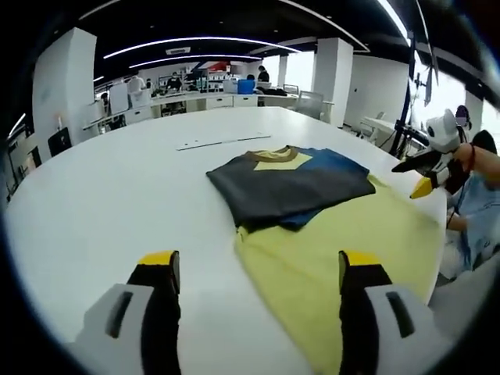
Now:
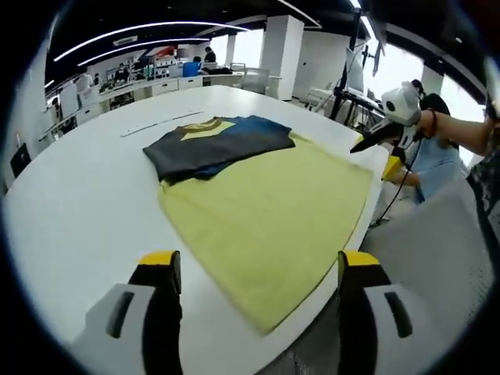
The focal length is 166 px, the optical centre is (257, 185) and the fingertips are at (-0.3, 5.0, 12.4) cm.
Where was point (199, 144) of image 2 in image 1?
[277, 179]
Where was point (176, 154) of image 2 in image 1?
[252, 189]
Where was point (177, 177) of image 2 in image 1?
[258, 224]
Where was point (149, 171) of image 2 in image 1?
[217, 206]
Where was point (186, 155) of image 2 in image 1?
[265, 194]
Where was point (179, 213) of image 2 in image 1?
[265, 276]
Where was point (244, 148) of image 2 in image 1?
[328, 191]
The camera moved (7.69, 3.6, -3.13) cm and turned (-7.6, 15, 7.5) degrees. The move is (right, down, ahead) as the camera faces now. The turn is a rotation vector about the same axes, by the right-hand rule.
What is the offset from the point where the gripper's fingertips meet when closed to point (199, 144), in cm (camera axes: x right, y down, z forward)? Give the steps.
In image 1: (277, 179)
Lens distortion: too large to triangulate
Estimated depth ≈ 32.4 cm
Right of the camera ≈ -12.1 cm
Down from the camera ≈ -8.5 cm
From the fingertips = (right, down, depth) − fingertips = (-12.1, -8.5, 32.4) − (-0.3, 5.0, 12.4) = (-11.8, -13.5, 20.0) cm
Would the fingertips close on that exact spot? no
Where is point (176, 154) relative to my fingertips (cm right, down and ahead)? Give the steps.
In image 1: (252, 189)
Lens distortion: too large to triangulate
Estimated depth ≈ 28.7 cm
Right of the camera ≈ -15.4 cm
Down from the camera ≈ -5.9 cm
From the fingertips = (right, down, depth) − fingertips = (-15.4, -5.9, 28.7) − (-0.3, 5.0, 12.4) = (-15.1, -10.9, 16.3) cm
Would the fingertips close on that exact spot? no
